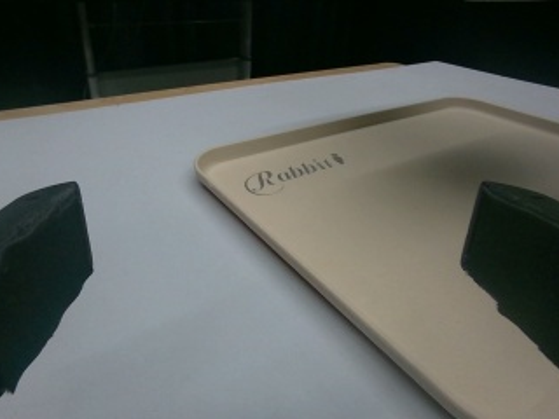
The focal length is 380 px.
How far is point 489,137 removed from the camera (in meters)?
0.41

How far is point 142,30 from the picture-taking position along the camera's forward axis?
1661 mm

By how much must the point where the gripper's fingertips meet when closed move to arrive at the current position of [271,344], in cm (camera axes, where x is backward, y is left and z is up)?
(-6.2, 0.0, -6.5)

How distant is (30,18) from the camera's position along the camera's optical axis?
4.668ft

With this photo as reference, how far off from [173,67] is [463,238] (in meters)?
1.80

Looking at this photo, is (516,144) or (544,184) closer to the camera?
(544,184)

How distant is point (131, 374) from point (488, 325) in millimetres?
164

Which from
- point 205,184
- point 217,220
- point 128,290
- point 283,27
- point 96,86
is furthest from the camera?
point 283,27

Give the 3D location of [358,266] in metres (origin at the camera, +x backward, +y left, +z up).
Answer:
(-0.217, -0.044, -0.032)

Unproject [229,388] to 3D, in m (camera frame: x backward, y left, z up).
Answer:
(-0.150, 0.020, -0.072)

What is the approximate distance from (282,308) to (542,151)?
0.33 m

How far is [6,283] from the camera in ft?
0.19

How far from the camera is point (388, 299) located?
197mm

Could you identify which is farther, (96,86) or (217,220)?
(96,86)

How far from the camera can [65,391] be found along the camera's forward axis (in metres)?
0.14

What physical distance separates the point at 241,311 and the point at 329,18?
2.16 metres

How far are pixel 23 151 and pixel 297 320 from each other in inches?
11.20

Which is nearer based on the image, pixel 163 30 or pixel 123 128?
pixel 123 128

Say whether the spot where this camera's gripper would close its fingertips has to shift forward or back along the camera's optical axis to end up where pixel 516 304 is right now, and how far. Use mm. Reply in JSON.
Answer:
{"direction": "back", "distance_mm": 28}

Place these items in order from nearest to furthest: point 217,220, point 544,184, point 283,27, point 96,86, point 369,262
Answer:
1. point 369,262
2. point 217,220
3. point 544,184
4. point 96,86
5. point 283,27

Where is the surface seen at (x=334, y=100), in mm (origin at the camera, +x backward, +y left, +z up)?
(-495, -70, 141)

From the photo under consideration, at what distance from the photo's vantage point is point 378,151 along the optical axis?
1.167 feet

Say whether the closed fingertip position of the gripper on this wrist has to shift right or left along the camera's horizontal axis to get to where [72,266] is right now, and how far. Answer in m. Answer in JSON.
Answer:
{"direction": "left", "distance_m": 0.039}

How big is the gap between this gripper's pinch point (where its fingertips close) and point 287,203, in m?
0.16

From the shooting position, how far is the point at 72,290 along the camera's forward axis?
0.250 ft

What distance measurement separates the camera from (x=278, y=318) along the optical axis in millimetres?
183

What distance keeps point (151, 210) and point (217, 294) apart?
0.09 m
